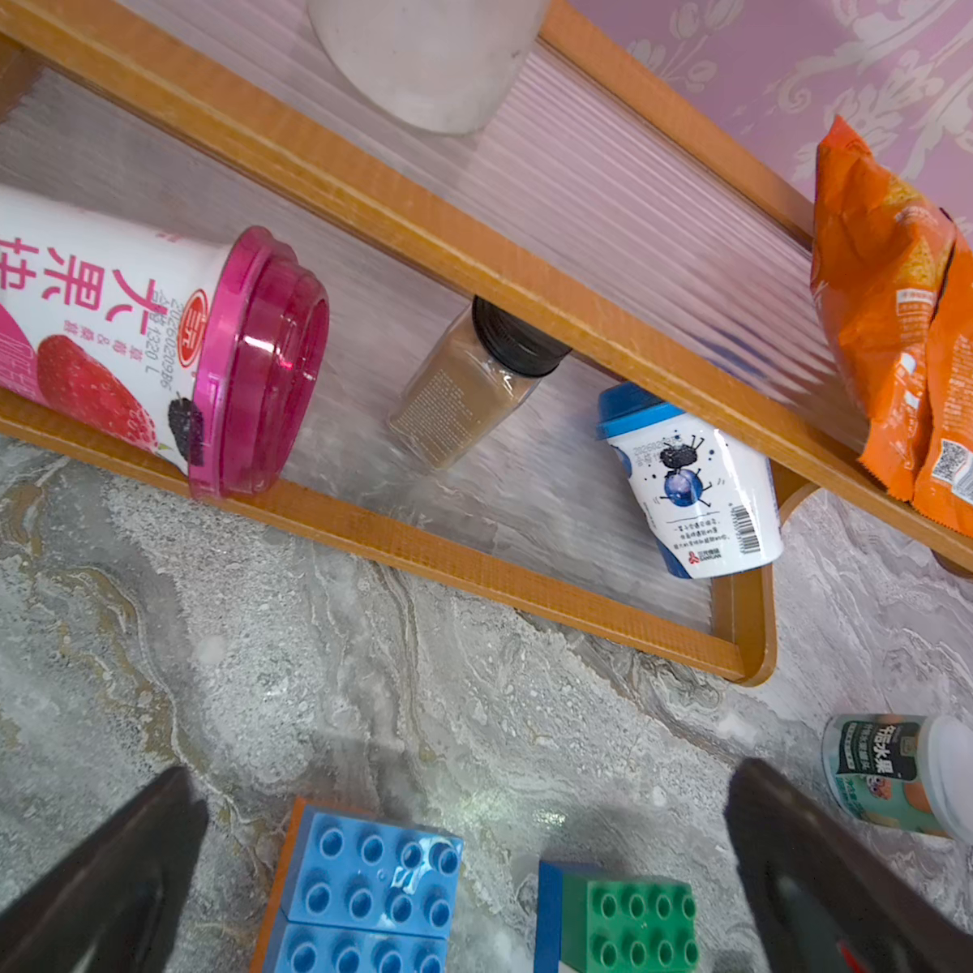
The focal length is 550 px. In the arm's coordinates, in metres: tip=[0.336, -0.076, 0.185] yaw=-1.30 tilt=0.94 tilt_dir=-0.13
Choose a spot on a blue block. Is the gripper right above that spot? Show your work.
Blue block: pixel (368, 876)
Going straight down, the gripper lands at: (279, 739)
Offset right in the picture ≈ 0.031 m
Offset up in the picture ≈ -0.043 m
Picture right, in the arm's axes = (cos(yaw), sin(yaw)) = (cos(-1.30), sin(-1.30)) = (0.267, -0.964)
Picture up, in the arm's axes = (-sin(yaw), cos(yaw)) = (0.964, 0.267)
Move = offset right × picture right + offset up × picture up = 0.031 × (0.267, -0.964) + (-0.043) × (0.964, 0.267) = (-0.033, -0.041) m
Goal = tip + move = (0.336, -0.076) + (-0.033, -0.041) = (0.303, -0.117) m
Length of the move = √((-0.033)² + (-0.041)²) = 0.053 m
Lined up (within 0.02 m)? 0.053 ≥ 0.02, so no
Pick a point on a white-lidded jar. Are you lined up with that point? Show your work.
White-lidded jar: pixel (906, 778)
Going straight down, the gripper lands at: (279, 739)
Offset right in the picture ≈ 0.371 m
Offset up in the picture ≈ -0.029 m
Picture right, in the arm's axes = (cos(yaw), sin(yaw)) = (cos(-1.30), sin(-1.30)) = (0.267, -0.964)
Picture up, in the arm's axes = (-sin(yaw), cos(yaw)) = (0.964, 0.267)
Move = offset right × picture right + offset up × picture up = 0.371 × (0.267, -0.964) + (-0.029) × (0.964, 0.267) = (0.071, -0.365) m
Goal = tip + move = (0.336, -0.076) + (0.071, -0.365) = (0.407, -0.441) m
Length of the move = √(0.071² + (-0.365)²) = 0.372 m
Lined up (within 0.02 m)? 0.372 ≥ 0.02, so no
